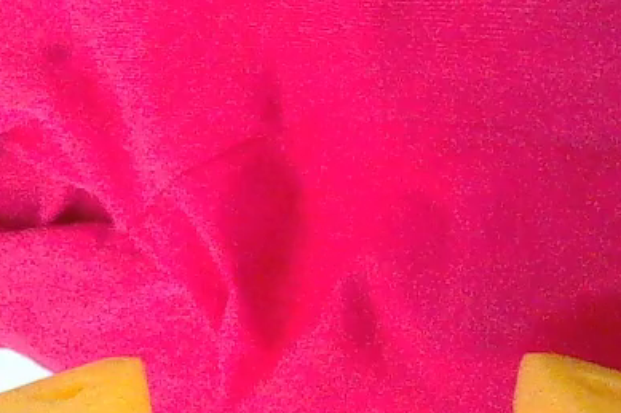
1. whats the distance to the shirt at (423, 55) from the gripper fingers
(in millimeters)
64 millimetres.
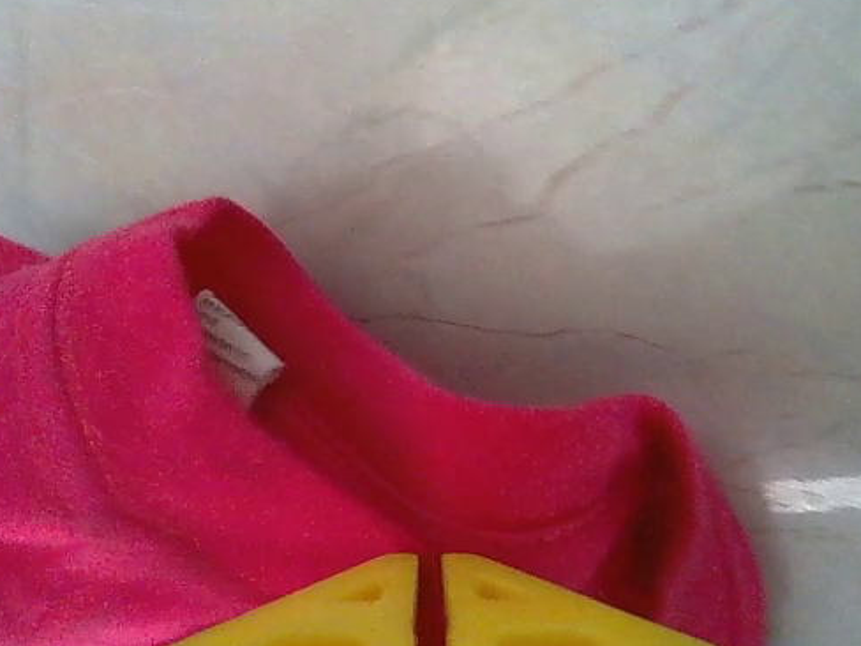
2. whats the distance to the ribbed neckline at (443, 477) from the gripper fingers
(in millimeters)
18 millimetres.
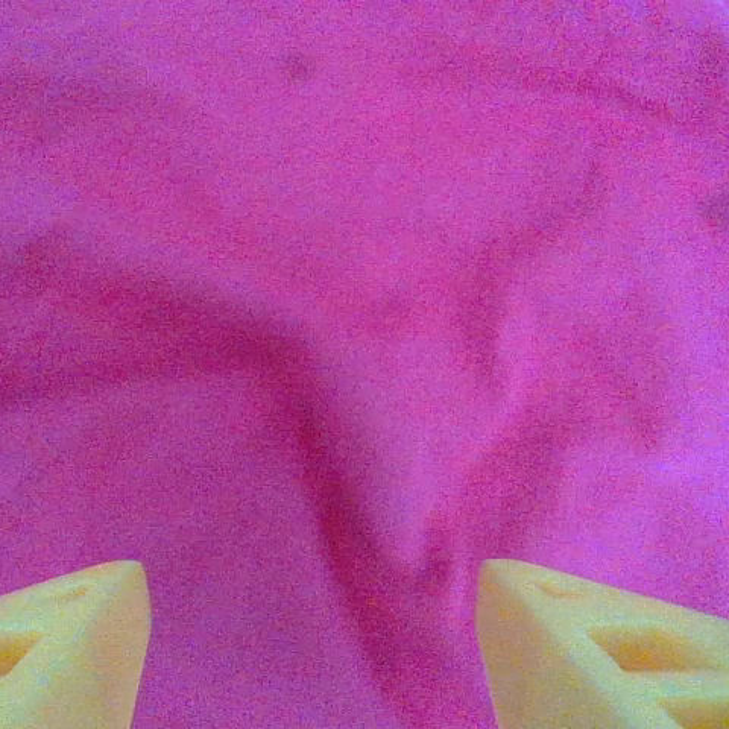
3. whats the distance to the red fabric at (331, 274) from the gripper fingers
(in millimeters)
75 millimetres.
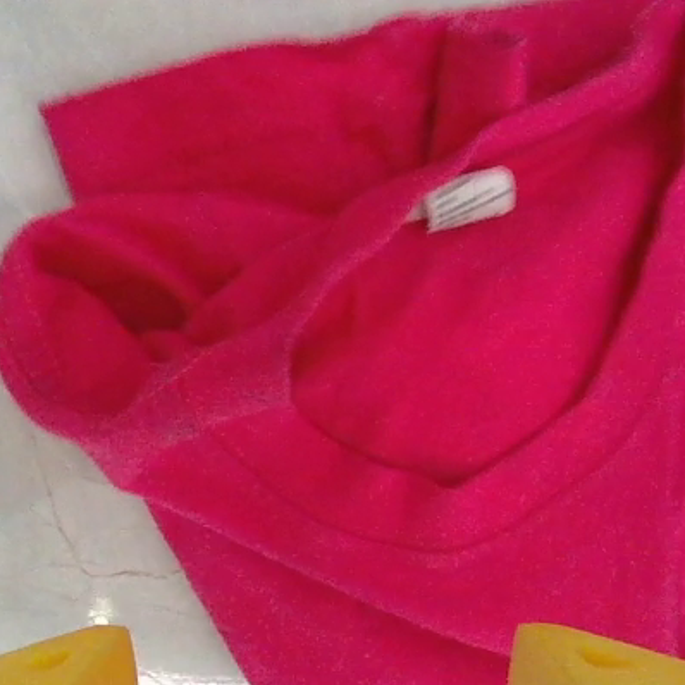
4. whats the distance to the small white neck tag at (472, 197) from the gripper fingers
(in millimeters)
135 millimetres.
